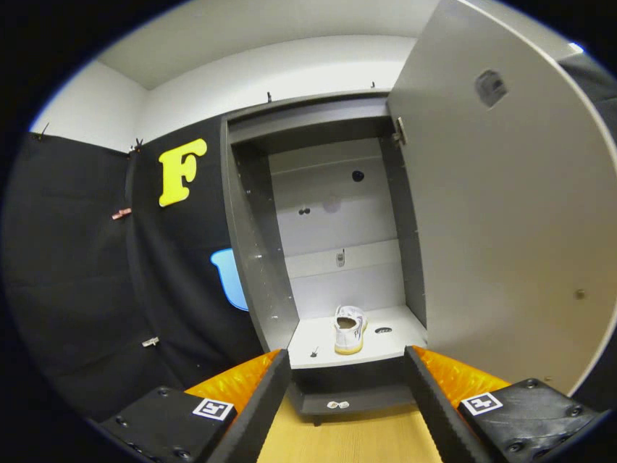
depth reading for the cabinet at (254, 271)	18.3 inches
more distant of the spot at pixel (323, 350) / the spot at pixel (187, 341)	the spot at pixel (187, 341)
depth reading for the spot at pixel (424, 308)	18.6 inches
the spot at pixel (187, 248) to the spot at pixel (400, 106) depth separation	19.8 inches
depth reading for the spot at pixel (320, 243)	27.6 inches
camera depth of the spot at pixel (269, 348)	16.6 inches
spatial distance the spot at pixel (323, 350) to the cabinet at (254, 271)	10.3 inches
